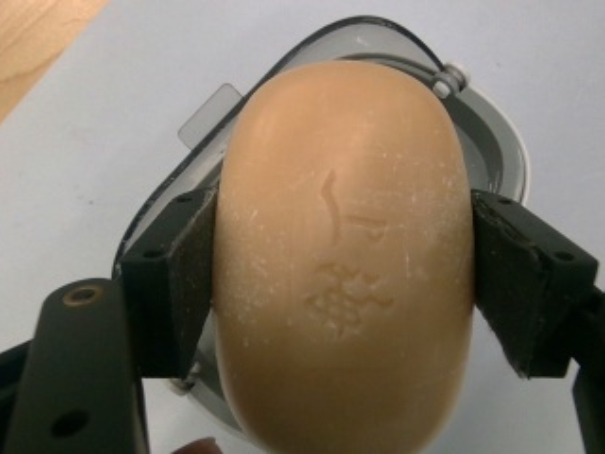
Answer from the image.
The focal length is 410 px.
Point to the dish.
Answer:
(x=498, y=150)
Judging from the image, how far is point (x=157, y=400) from point (x=184, y=40), in inches?
Answer:
6.0in
Please tell me the depth of point (x=456, y=426) as seen from the camera. I need it in inches.
Answer:
6.4in
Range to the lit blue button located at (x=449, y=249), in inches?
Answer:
I can't answer that: there isn't a lit blue button in the photo.
So is the soap located at (x=343, y=256) further from the camera than 5in, would you say? True or false?
Answer:
false
